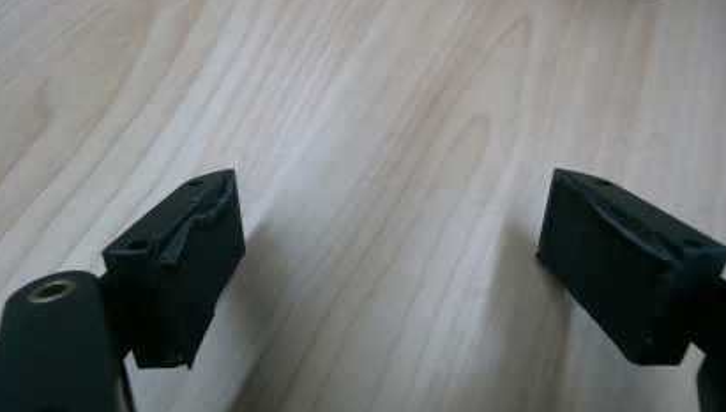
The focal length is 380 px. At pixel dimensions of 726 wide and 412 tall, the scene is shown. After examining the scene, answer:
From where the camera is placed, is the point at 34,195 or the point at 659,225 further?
the point at 34,195

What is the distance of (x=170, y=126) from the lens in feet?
0.386

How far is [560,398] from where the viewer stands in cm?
8.7

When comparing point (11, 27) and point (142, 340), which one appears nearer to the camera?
point (142, 340)

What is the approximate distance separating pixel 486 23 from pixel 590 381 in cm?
11.7

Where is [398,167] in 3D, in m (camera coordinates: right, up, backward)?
(0.010, 0.011, -0.112)

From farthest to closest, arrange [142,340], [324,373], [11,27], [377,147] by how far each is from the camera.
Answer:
[11,27] → [377,147] → [324,373] → [142,340]

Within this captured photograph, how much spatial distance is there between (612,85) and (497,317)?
88 mm

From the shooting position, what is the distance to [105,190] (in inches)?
4.29

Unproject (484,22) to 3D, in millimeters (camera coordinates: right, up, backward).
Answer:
(44, 66, -136)

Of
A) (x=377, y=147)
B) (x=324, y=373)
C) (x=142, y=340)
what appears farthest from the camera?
(x=377, y=147)

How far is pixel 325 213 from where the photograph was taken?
0.350 ft

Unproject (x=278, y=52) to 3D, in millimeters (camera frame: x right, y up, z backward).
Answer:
(-29, 52, -130)

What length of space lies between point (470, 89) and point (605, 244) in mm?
69

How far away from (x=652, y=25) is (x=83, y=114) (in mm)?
196

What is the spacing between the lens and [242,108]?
0.121 meters

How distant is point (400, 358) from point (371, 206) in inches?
1.58

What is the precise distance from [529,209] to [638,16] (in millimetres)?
94

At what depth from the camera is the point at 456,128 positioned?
0.385 feet

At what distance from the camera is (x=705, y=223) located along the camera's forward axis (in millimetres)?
104

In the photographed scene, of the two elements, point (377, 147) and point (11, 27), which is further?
point (11, 27)

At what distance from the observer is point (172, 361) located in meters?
0.067

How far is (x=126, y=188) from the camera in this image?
4.30 inches
